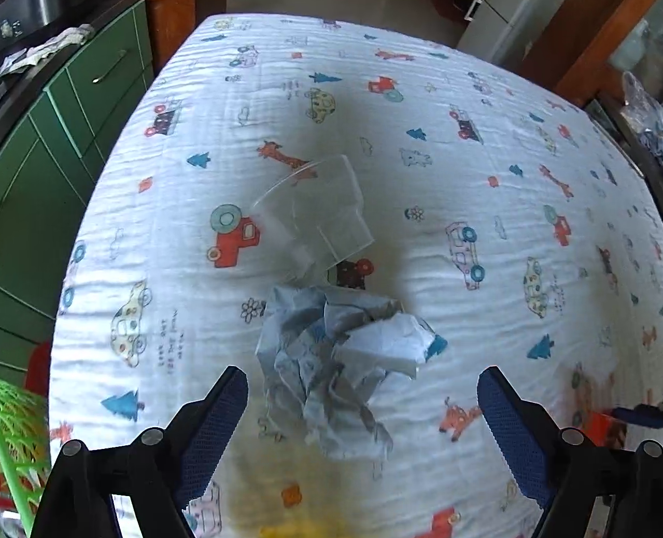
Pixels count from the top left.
whats closer to the camera the point at (460, 423) or the point at (254, 179)
Answer in a sentence.
The point at (460, 423) is nearer the lens.

Distance from camera to the point at (207, 34) minus distance to the point at (429, 204): what is it? Tell me briefly.
Just about 6.2 cm.

Which is closer: the point at (302, 13), the point at (563, 463)? Tell me briefly.
Looks like the point at (563, 463).

